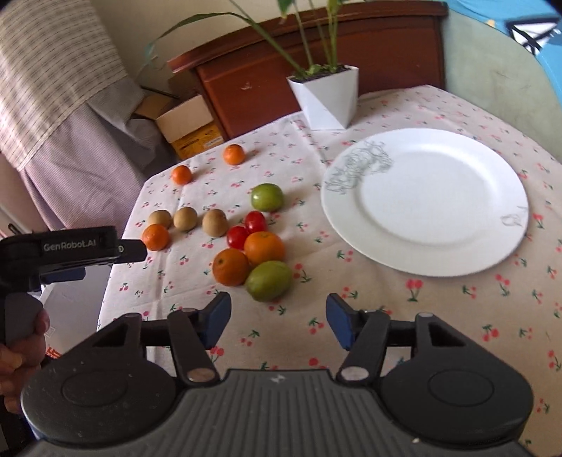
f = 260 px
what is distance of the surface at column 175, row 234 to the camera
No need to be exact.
Estimated at 12 inches.
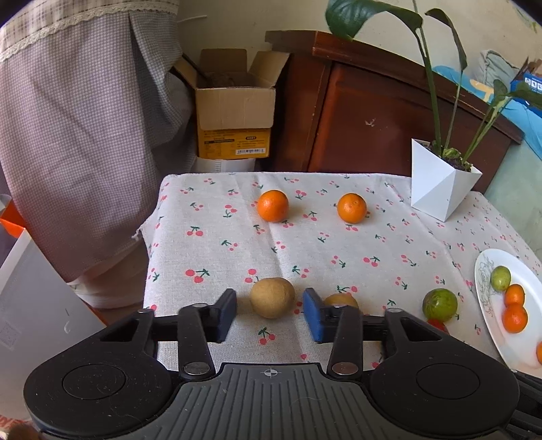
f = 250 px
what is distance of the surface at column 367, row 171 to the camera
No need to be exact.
Estimated at 13 inches.
